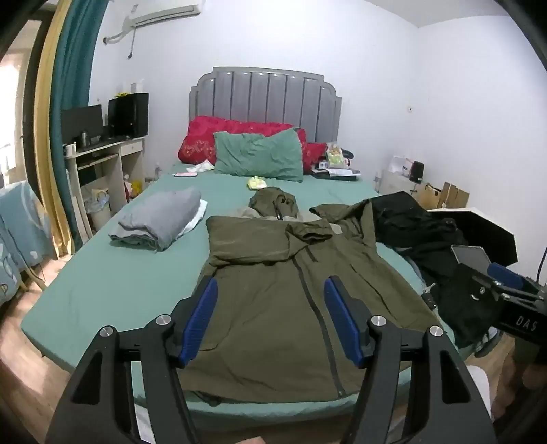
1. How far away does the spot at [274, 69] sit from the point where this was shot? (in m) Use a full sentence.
The spot at [274, 69] appears at a camera distance of 1.57 m.
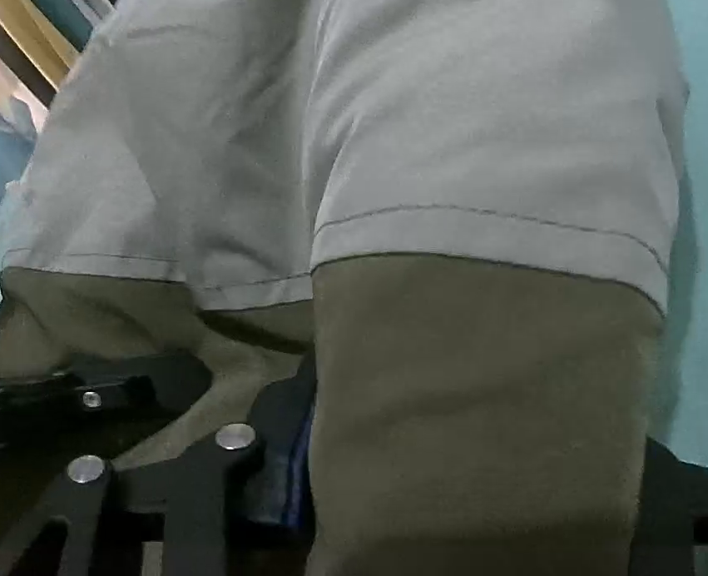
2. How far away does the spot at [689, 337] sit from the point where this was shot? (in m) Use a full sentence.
The spot at [689, 337] appears at a camera distance of 0.13 m.
